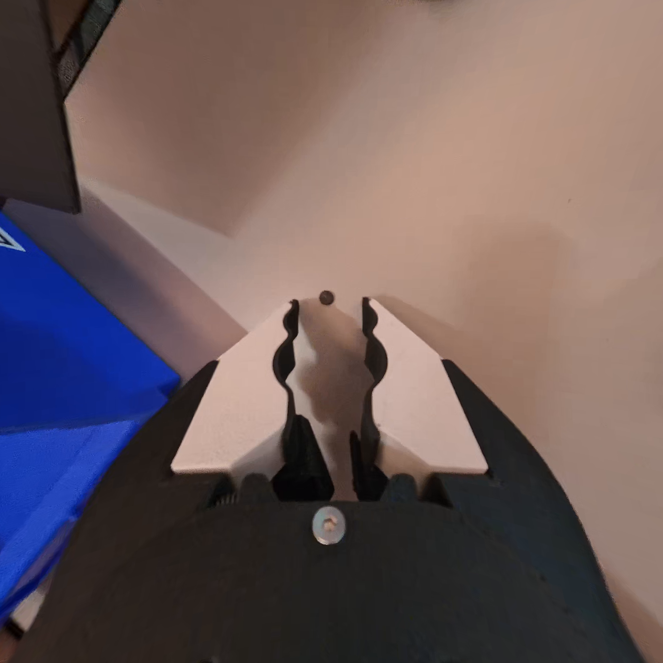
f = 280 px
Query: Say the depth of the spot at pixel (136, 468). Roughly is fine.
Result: 0.06 m.
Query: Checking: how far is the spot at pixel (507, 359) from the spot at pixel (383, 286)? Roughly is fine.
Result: 0.08 m.
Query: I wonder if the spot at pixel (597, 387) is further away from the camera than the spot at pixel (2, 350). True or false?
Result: True.
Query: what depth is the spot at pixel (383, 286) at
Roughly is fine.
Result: 0.15 m.
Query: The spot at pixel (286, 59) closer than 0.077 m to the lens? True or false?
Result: False.
